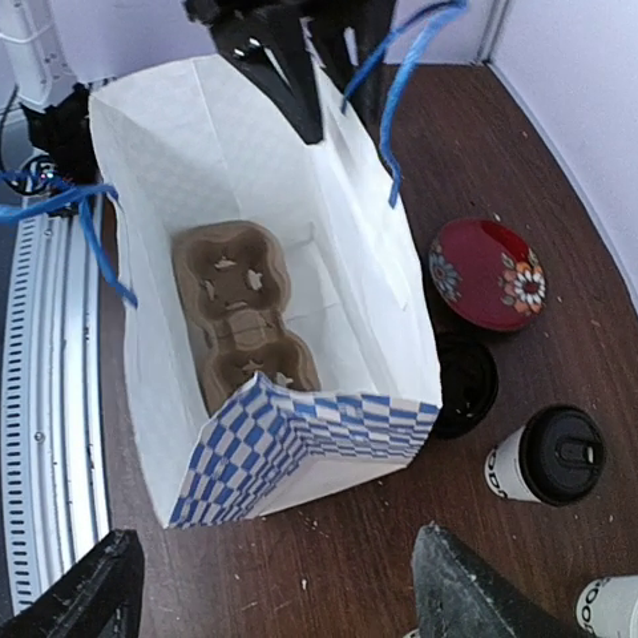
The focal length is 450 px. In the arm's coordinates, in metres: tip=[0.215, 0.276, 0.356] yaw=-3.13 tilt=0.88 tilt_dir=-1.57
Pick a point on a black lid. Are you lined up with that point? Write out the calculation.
Black lid: at (561, 439)
Going straight down, the gripper lands at: (276, 534)
Gap right in the image ≈ 0.238 m
Gap up in the image ≈ 0.052 m
Image right, in the arm's axes = (cos(yaw), sin(yaw)) = (cos(-3.13), sin(-3.13)) = (-1.000, -0.012)
Image up, in the arm's axes = (-sin(yaw), cos(yaw)) = (0.012, -1.000)
Move = gap right × image right + gap up × image up = 0.238 × (-1.000, -0.012) + 0.052 × (0.012, -1.000) = (-0.237, -0.055) m
New position = tip + move = (0.215, 0.276) + (-0.237, -0.055) = (-0.022, 0.221) m
Distance to move = √((-0.237)² + (-0.055)²) = 0.243 m
Lined up (within 0.02 m)? 0.243 ≥ 0.02, so no
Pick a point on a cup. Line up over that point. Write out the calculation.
Cup: at (605, 605)
Going straight down, the gripper lands at: (276, 534)
Gap right in the image ≈ 0.324 m
Gap up in the image ≈ -0.120 m
Image right, in the arm's axes = (cos(yaw), sin(yaw)) = (cos(-3.13), sin(-3.13)) = (-1.000, -0.012)
Image up, in the arm's axes = (-sin(yaw), cos(yaw)) = (0.012, -1.000)
Move = gap right × image right + gap up × image up = 0.324 × (-1.000, -0.012) + (-0.120) × (0.012, -1.000) = (-0.325, 0.116) m
New position = tip + move = (0.215, 0.276) + (-0.325, 0.116) = (-0.110, 0.392) m
Distance to move = √((-0.325)² + 0.116²) = 0.345 m
Lined up to begin with (within 0.02 m)? 0.345 ≥ 0.02, so no
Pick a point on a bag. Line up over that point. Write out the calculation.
Bag: at (194, 146)
Going straight down, the gripper lands at: (276, 534)
Gap right in the image ≈ -0.066 m
Gap up in the image ≈ 0.314 m
Image right, in the arm's axes = (cos(yaw), sin(yaw)) = (cos(-3.13), sin(-3.13)) = (-1.000, -0.012)
Image up, in the arm's axes = (-sin(yaw), cos(yaw)) = (0.012, -1.000)
Move = gap right × image right + gap up × image up = -0.066 × (-1.000, -0.012) + 0.314 × (0.012, -1.000) = (0.070, -0.313) m
New position = tip + move = (0.215, 0.276) + (0.070, -0.313) = (0.285, -0.037) m
Distance to move = √(0.070² + (-0.313)²) = 0.321 m
Lined up to begin with (within 0.02 m)? 0.321 ≥ 0.02, so no
